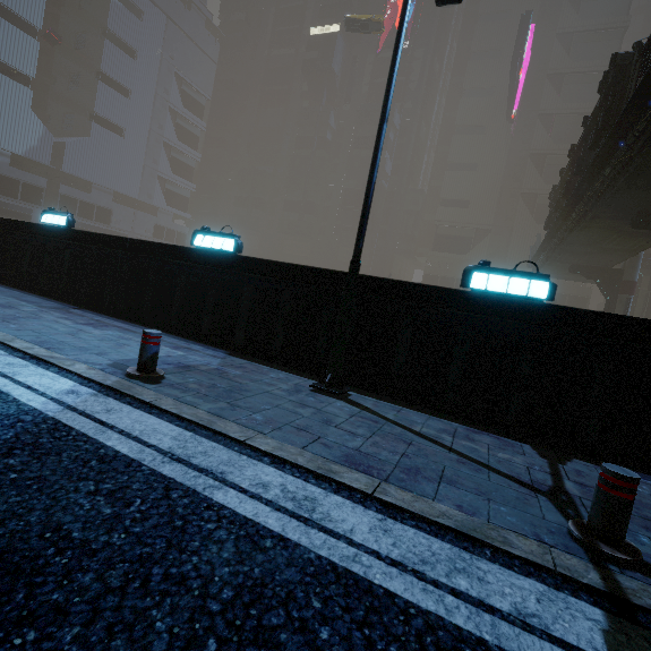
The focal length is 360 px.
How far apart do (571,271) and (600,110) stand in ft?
57.3

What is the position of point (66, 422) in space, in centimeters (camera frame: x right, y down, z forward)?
(-219, 82, 308)

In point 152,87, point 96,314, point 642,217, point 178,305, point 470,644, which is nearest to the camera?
point 470,644

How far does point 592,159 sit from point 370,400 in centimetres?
1544

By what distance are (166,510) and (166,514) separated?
5 centimetres

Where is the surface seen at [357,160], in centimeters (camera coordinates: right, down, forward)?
(550, -2883, 6273)

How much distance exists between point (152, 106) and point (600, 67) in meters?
69.3

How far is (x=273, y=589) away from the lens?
1.79 m

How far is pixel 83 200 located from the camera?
5393 cm

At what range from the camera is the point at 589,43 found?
5268cm

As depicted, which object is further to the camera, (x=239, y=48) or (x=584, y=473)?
(x=239, y=48)

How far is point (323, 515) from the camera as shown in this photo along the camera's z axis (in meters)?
2.47

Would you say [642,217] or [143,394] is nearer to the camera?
[143,394]

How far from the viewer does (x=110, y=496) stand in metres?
2.25

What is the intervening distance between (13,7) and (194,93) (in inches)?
1130

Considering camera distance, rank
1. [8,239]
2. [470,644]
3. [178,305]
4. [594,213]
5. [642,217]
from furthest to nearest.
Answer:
[594,213] → [642,217] → [8,239] → [178,305] → [470,644]

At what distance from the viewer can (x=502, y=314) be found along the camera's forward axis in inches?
219

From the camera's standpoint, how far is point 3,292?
31.1 feet

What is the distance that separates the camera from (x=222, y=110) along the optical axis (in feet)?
247

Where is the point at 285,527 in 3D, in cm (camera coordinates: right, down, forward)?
(-25, 126, 228)

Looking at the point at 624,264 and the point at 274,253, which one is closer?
the point at 624,264

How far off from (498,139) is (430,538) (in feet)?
223

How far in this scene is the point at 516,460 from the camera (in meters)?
4.31
